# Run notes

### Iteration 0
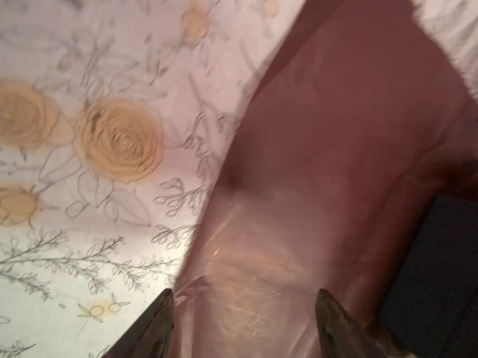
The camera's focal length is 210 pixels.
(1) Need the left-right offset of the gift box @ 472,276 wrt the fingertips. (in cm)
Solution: 17.1 to the right
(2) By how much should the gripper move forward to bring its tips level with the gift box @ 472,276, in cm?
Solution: 4.5

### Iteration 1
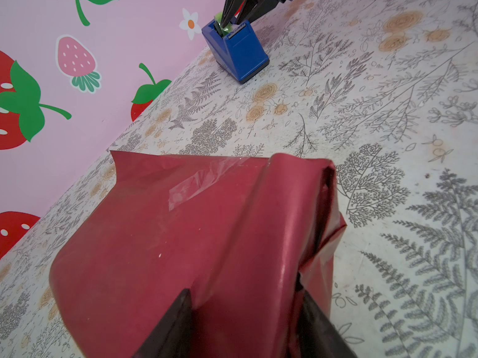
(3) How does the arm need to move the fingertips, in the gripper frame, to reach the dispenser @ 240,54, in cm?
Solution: 0.5 to the left, then 10.9 up, then 31.7 forward

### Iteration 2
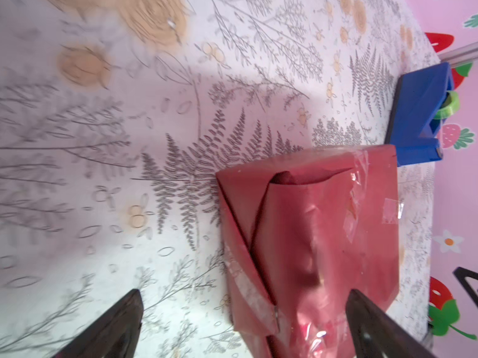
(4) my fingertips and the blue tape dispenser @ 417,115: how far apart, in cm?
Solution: 39.8
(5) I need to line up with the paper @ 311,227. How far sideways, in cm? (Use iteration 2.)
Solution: 3.3 to the right
